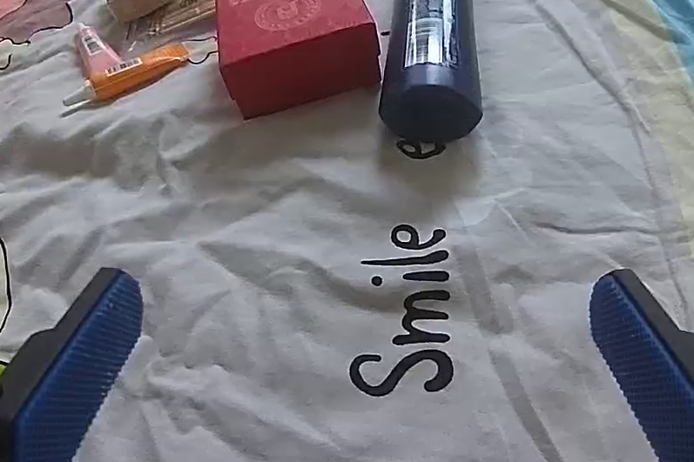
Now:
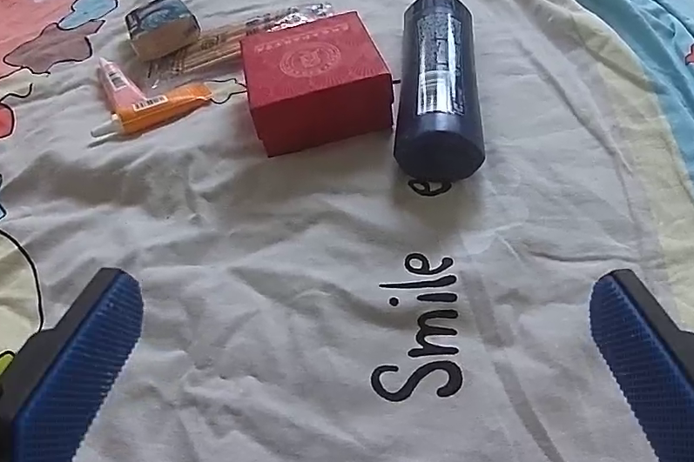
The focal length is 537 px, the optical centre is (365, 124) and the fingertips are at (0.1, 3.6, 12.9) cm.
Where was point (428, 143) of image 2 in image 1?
[417, 98]
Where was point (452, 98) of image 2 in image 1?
[445, 49]
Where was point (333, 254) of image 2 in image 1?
[311, 226]
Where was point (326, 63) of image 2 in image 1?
[304, 13]
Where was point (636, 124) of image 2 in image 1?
[653, 77]
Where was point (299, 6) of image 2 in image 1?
out of view
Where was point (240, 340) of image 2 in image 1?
[208, 324]
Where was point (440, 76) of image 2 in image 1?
[432, 24]
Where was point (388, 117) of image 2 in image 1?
[375, 72]
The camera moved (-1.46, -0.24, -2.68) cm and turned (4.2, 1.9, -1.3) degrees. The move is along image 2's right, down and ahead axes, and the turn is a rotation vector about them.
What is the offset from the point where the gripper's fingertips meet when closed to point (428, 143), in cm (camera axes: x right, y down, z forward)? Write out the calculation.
Same point in image 1: (417, 98)
Lens distortion: small
Without the rotation = (417, 98) rotated by (-4.2, -1.9, 1.3) degrees = (399, 138)
Shift in x = 399 − 428 = -29 px
Pixels from centre = 399 − 365 = 34 px
Depth = (focal length × move right − pixels from centre × move ahead) / shift = (537 × (-1.46) − 34 × (-2.68)) / (-29) = (-784.02 − (-91.12)) / (-29) = -692.9 / (-29) = 23.9 cm
Right of the camera = (x − centre x) × depth / focal length = (428 − 365) × 23.9 / 537 = 2.8 cm
Down from the camera = (y − centre y) × depth / focal length = (143 − 124) × 23.9 / 537 = 0.8 cm
Offset = (right, down, depth) − fingertips = (2.8, 0.8, 23.9) − (0.1, 3.6, 12.9) = (2.7, -2.8, 11.0) cm
Between the fingers? no
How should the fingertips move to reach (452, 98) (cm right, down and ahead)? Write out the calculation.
Same point in image 1: (445, 49)
Lens distortion: small
Without the rotation = (445, 49) rotated by (-4.2, -1.9, 1.3) degrees = (428, 91)
Shift in x = 428 − 452 = -24 px
Pixels from centre = 428 − 365 = 63 px
Depth = (focal length × move right − pixels from centre × move ahead) / shift = (537 × (-1.46) − 63 × (-2.68)) / (-24) = (-784.02 − (-168.84)) / (-24) = -615.18 / (-24) = 25.6 cm
Right of the camera = (x − centre x) × depth / focal length = (452 − 365) × 25.6 / 537 = 4.1 cm
Down from the camera = (y − centre y) × depth / focal length = (98 − 124) × 25.6 / 537 = -1.2 cm
Offset = (right, down, depth) − fingertips = (4.1, -1.2, 25.6) − (0.1, 3.6, 12.9) = (4.0, -4.8, 12.7) cm
Between the fingers? no
